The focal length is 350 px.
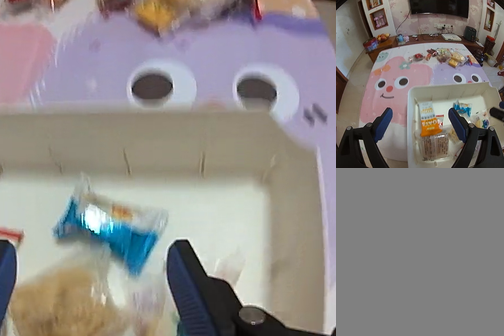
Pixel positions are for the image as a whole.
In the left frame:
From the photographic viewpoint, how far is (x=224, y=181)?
10.97 inches

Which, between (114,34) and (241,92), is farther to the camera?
(114,34)

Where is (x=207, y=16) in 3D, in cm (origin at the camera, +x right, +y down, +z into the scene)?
(4.8, -16.1, 35.1)

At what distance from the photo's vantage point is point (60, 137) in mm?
240

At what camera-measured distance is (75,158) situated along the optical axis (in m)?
0.261

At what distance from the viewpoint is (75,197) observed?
258 mm

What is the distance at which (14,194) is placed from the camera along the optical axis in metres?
0.284

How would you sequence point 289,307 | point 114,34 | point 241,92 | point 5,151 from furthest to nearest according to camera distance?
1. point 114,34
2. point 241,92
3. point 5,151
4. point 289,307

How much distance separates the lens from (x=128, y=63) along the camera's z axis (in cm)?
34.3

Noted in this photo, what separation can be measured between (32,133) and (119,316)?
0.475ft

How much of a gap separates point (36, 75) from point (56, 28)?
2.93 inches

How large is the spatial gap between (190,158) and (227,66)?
0.419ft

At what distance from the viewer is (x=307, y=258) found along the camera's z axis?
0.188m

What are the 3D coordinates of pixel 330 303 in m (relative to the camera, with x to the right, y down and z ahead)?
(0.131, 0.102, 0.236)

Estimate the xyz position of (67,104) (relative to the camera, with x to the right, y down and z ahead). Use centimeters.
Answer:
(-9.7, -6.3, 32.6)

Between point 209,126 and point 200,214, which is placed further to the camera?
point 200,214

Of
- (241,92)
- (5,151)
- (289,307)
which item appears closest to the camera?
(289,307)

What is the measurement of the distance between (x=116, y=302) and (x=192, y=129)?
0.136m

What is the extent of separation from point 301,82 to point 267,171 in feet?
0.395

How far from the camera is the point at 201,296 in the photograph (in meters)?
0.091

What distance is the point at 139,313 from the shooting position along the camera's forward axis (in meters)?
0.241

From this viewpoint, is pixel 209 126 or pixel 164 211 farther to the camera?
pixel 164 211

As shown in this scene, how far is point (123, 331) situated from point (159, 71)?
0.238 metres
